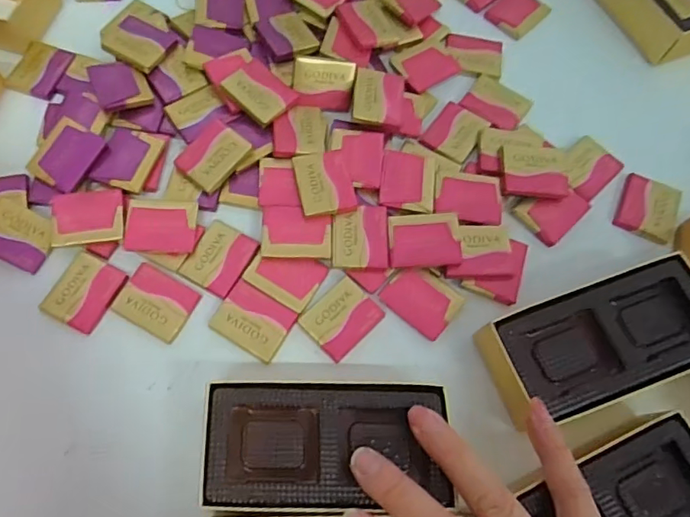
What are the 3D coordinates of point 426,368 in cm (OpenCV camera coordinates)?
(4.3, 6.0, 29.8)

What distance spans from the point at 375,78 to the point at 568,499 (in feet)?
0.83

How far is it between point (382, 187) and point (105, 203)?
16.3 cm

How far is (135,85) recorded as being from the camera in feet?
1.08

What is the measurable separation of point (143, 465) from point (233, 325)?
8.2cm

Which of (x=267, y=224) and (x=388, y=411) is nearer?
(x=388, y=411)

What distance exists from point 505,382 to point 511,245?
8.2 centimetres

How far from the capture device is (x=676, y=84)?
0.40 m

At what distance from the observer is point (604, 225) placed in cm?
34.5

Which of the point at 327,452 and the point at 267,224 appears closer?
the point at 327,452

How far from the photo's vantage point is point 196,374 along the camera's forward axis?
283mm

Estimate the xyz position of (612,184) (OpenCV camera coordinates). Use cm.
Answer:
(16.8, -4.8, 35.7)

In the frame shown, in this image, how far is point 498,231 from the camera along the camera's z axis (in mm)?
321

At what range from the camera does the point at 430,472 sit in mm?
252

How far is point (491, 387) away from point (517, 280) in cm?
6.5

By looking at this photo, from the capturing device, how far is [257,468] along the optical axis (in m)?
0.25

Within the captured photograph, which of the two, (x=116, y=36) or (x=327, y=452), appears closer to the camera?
(x=327, y=452)

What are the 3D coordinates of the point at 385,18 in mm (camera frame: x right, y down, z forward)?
(27, -165, 369)

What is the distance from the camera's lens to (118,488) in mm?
257

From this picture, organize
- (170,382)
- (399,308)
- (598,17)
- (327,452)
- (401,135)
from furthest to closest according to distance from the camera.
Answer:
1. (598,17)
2. (401,135)
3. (399,308)
4. (170,382)
5. (327,452)

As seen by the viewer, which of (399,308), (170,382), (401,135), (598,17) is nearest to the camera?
(170,382)

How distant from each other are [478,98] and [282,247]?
0.17 metres

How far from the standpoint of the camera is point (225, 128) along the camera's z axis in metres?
0.32
